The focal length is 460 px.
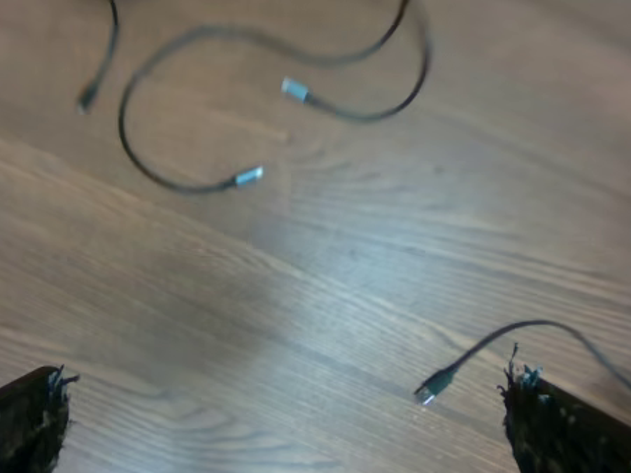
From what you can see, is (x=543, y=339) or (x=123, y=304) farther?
(x=543, y=339)

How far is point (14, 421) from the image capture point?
0.248 ft

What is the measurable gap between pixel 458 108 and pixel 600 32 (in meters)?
0.190

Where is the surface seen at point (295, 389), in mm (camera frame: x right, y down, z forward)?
(-20, 150, 447)

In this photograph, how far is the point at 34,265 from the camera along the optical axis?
1.400 feet

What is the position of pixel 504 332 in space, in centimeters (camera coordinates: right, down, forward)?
(19.3, 9.8, 47.7)

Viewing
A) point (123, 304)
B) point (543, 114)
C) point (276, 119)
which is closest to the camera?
point (123, 304)

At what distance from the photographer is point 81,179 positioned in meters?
0.438

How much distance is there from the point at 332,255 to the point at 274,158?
0.114 metres

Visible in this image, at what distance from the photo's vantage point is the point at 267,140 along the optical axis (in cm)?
46.3

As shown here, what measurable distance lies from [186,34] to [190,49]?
1.7cm

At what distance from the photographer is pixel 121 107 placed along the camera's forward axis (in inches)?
17.65

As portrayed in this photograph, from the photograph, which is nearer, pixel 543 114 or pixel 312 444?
pixel 312 444

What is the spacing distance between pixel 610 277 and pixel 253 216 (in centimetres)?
38.2

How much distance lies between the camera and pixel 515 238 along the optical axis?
0.486 metres

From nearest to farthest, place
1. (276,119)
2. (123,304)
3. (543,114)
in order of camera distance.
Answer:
(123,304) → (276,119) → (543,114)

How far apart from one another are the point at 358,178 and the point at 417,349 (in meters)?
0.183

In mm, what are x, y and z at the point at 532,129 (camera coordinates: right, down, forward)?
(232, -115, 499)

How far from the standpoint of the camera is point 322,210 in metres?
0.464

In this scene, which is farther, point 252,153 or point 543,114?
point 543,114

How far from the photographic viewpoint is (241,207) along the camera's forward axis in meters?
0.455

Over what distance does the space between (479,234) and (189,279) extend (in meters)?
0.300

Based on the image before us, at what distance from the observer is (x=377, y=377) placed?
18.02 inches
